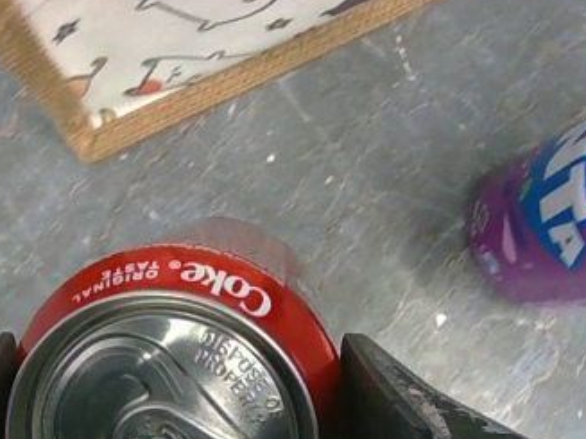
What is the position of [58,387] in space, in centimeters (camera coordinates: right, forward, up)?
(-3.9, 11.2, -2.8)

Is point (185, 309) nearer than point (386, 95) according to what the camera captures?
Yes

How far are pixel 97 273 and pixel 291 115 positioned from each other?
195 mm

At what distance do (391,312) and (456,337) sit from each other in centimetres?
2.8

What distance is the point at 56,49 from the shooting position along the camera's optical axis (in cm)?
21.3

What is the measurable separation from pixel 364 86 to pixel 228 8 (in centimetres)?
9.1

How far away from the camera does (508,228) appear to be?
0.834ft

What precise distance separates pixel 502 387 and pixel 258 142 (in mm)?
142

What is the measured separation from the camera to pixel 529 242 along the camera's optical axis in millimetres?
241

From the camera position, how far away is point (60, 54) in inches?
8.58

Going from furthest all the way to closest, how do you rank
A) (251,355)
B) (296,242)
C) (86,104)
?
1. (296,242)
2. (86,104)
3. (251,355)

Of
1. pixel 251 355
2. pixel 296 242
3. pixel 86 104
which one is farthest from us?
pixel 296 242

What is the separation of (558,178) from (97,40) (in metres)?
0.15

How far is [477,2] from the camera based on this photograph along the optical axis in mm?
319

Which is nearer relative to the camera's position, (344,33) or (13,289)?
(13,289)

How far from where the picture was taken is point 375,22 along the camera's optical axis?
31.0 centimetres

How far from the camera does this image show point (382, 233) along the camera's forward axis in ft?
0.98

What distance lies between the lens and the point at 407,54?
0.31 metres

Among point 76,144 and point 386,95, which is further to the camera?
point 386,95

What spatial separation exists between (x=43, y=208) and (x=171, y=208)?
0.180 ft

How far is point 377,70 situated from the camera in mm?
310

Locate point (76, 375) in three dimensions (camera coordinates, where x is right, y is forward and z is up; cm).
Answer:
(-3.6, 11.2, -2.6)

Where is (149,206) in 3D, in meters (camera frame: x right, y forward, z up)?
(-0.061, 0.293, 0.005)
